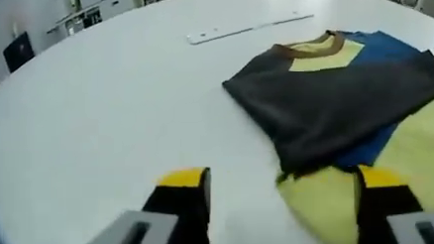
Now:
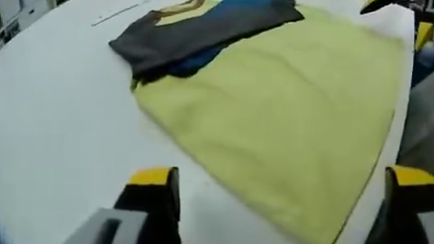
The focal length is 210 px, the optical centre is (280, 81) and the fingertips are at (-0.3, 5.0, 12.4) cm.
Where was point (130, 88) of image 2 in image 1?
[275, 179]
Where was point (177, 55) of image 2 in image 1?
[343, 137]
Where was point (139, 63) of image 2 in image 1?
[286, 143]
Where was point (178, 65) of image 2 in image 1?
[347, 156]
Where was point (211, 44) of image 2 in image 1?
[381, 123]
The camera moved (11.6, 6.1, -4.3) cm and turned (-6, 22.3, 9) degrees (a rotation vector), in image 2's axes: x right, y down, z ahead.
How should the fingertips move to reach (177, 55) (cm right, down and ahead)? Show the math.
Same point in image 1: (343, 137)
Lens distortion: too large to triangulate
Depth ≈ 23.9 cm
Right of the camera ≈ -12.9 cm
Down from the camera ≈ -3.4 cm
Offset = (right, down, depth) - fingertips = (-12.9, -3.4, 23.9) - (-0.3, 5.0, 12.4) = (-12.6, -8.4, 11.5) cm
Would the fingertips close on that exact spot? no
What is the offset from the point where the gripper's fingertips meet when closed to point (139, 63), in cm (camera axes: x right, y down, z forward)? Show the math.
Same point in image 1: (286, 143)
Lens distortion: too large to triangulate
Depth ≈ 21.6 cm
Right of the camera ≈ -17.5 cm
Down from the camera ≈ -2.2 cm
Offset = (right, down, depth) - fingertips = (-17.5, -2.2, 21.6) - (-0.3, 5.0, 12.4) = (-17.2, -7.2, 9.2) cm
Would the fingertips close on that exact spot? no
